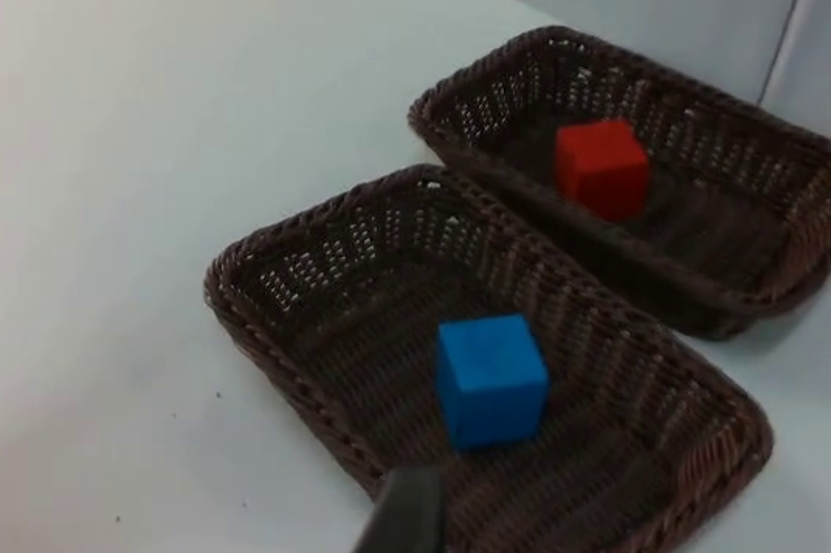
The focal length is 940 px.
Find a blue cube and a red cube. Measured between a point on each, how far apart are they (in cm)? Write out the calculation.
Blue cube: pixel (492, 369), depth ≈ 49.6 cm
Red cube: pixel (602, 164), depth ≈ 62.4 cm
Gap across the image ≈ 14.7 cm
Depth gap = 62.4 − 49.6 = 12.8 cm
Total distance = √(gap across the image² + depth gap²) = √(14.7² + 12.8²) = 19.5 cm
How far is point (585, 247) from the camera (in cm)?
60.1
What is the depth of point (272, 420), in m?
0.543
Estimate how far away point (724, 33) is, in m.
0.782
